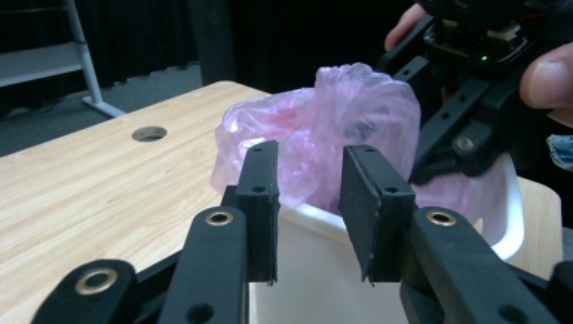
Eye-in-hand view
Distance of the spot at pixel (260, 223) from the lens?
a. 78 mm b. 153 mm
a.
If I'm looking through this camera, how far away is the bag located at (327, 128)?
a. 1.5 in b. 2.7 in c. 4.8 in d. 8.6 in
c.
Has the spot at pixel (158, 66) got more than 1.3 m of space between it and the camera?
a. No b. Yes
b.
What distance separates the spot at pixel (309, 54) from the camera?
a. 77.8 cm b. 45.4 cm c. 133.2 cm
c.
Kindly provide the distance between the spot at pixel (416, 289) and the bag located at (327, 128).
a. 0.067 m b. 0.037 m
a.
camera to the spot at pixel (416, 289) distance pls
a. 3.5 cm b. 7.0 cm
b.
